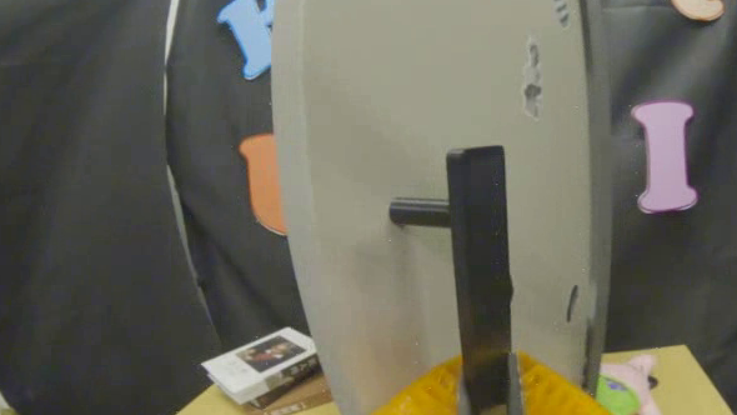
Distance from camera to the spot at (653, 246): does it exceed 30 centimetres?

yes

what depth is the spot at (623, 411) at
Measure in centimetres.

50.1 centimetres

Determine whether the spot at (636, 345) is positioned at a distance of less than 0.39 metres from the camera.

no

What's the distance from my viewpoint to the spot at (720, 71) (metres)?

0.639 metres

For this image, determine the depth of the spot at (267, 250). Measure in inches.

43.7 inches

